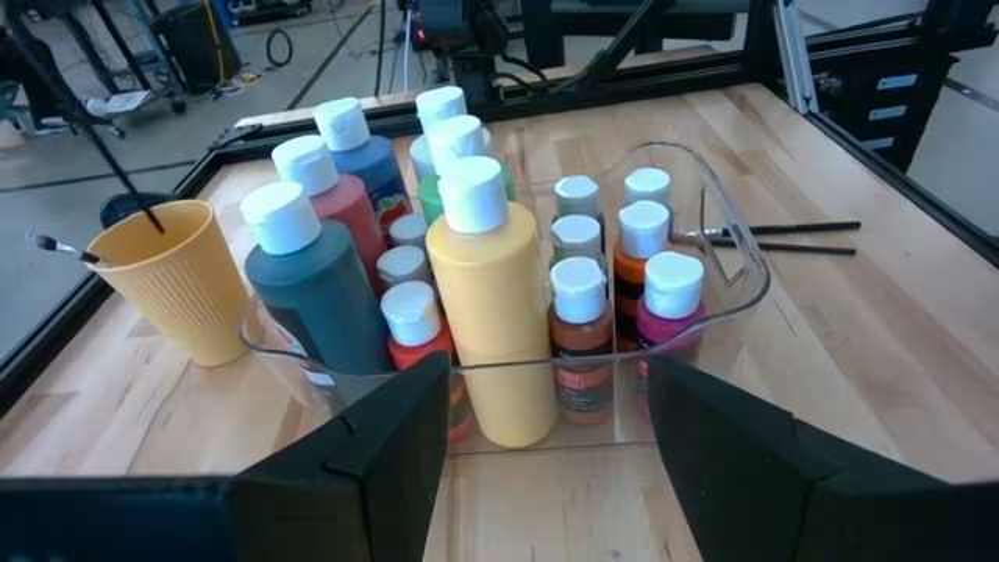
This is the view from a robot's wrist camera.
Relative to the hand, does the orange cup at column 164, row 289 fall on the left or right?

Confirmed: left.

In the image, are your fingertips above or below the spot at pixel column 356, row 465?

In the image, the fingertips are above the spot at pixel column 356, row 465.

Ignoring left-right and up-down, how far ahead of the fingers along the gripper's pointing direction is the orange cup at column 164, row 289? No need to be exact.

21 cm or so.

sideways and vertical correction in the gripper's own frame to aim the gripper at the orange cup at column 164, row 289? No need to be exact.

Shift 23 cm to the left and 6 cm down.

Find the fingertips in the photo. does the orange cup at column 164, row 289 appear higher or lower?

In the photo, the orange cup at column 164, row 289 appears higher than the fingertips.

